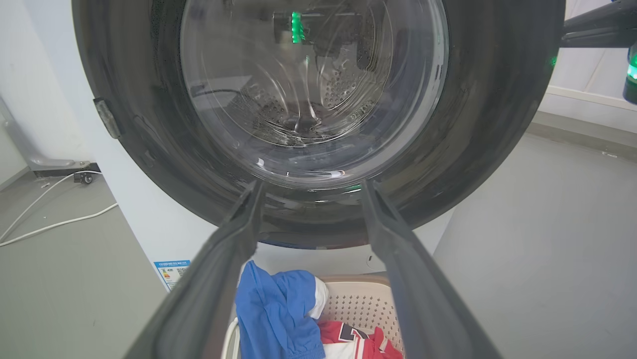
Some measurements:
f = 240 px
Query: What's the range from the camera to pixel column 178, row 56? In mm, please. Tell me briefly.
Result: Pixel column 178, row 56 has a depth from the camera of 293 millimetres.
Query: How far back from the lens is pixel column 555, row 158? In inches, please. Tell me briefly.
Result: Pixel column 555, row 158 is at a depth of 43.1 inches.
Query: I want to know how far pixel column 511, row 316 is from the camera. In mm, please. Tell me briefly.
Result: The distance between the lens and pixel column 511, row 316 is 533 millimetres.
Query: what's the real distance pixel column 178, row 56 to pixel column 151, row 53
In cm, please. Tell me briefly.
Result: Pixel column 178, row 56 and pixel column 151, row 53 sit about 3.0 centimetres from each other.
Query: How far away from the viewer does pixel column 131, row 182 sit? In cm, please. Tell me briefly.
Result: The depth of pixel column 131, row 182 is 36.2 centimetres.
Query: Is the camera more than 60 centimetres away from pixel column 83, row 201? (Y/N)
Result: Y
